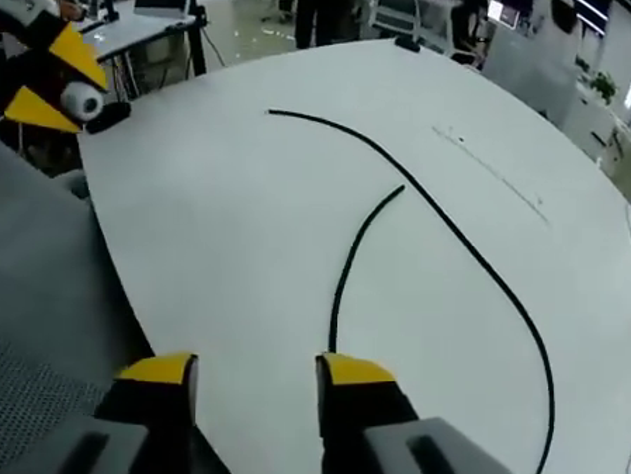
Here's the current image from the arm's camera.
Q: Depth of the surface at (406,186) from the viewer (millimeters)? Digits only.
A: 400
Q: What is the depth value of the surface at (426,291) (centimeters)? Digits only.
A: 30.3
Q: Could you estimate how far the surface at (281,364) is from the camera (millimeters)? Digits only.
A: 242
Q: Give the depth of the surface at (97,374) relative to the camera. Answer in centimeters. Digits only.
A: 17.6
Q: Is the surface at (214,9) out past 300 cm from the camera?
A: No
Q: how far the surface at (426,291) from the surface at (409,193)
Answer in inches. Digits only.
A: 5.8
